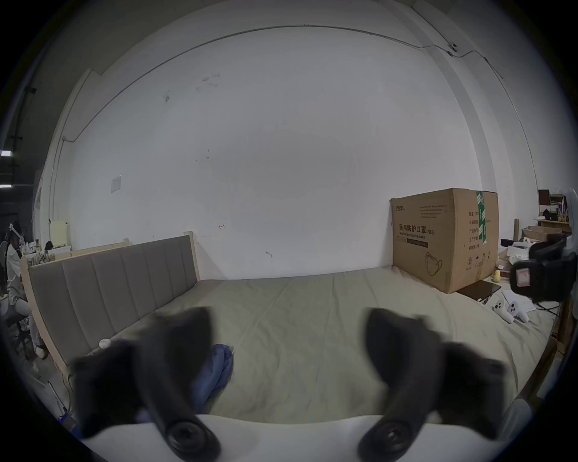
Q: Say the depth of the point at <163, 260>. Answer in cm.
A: ~81.1 cm
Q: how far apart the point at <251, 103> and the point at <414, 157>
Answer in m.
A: ~1.377 m
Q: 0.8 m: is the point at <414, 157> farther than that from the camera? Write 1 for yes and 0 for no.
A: 1
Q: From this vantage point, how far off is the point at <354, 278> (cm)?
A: ~98.1 cm
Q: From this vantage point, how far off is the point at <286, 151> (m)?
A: ~1.118 m
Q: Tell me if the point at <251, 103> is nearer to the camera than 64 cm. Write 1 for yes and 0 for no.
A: 0
